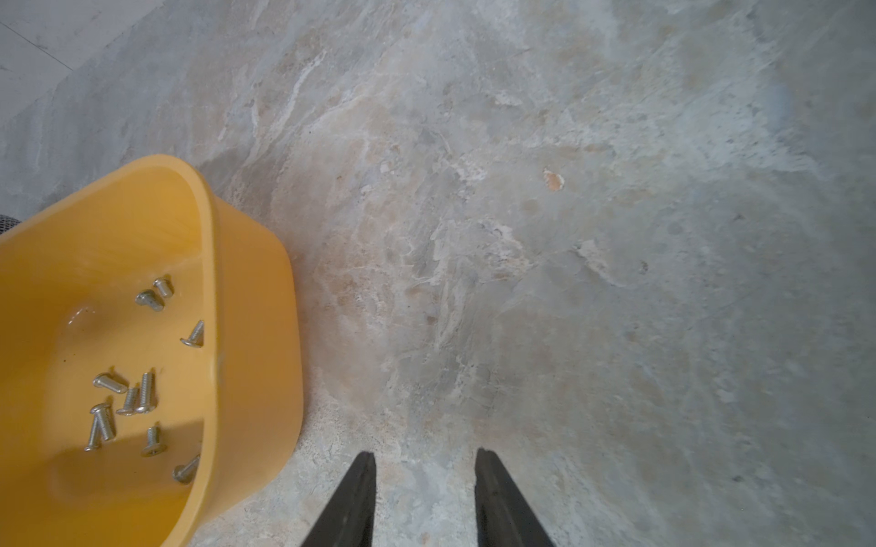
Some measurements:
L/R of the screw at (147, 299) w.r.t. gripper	left
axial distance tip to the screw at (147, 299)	13 cm
